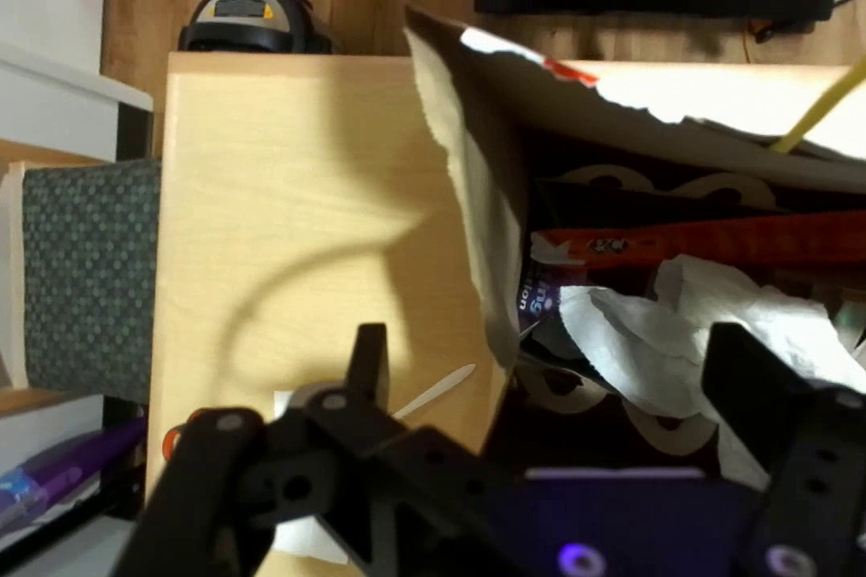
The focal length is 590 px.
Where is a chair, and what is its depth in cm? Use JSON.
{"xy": [89, 280], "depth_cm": 96.2}
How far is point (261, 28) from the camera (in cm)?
109.1
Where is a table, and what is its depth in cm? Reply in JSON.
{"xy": [244, 160], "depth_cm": 57.9}
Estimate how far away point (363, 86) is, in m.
0.55
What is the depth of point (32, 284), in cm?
99.5
